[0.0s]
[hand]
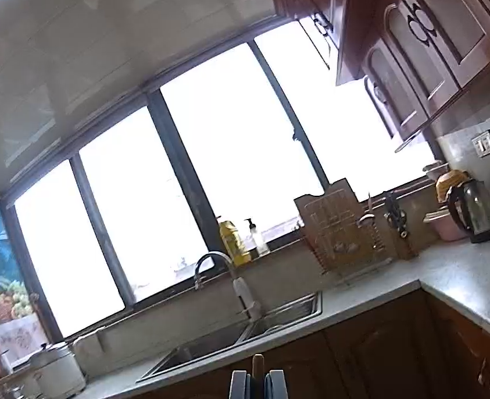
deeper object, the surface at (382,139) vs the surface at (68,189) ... surface at (68,189)
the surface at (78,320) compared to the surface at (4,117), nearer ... surface at (4,117)
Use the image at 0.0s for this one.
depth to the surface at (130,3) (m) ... 1.36
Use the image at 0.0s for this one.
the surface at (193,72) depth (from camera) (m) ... 2.05
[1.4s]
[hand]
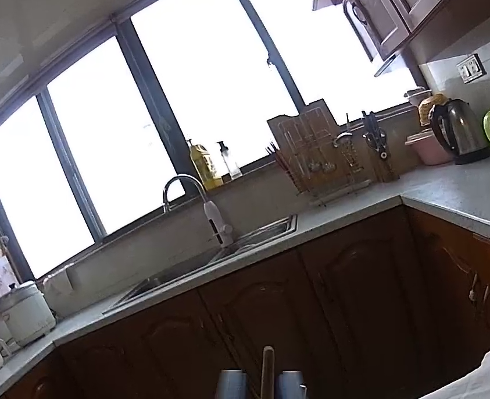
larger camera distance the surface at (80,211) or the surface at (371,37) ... surface at (80,211)
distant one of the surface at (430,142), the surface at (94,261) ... surface at (94,261)
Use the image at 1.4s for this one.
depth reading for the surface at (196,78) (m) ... 1.82
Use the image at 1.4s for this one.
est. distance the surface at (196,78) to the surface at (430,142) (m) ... 1.19
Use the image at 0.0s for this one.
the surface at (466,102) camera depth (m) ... 0.99
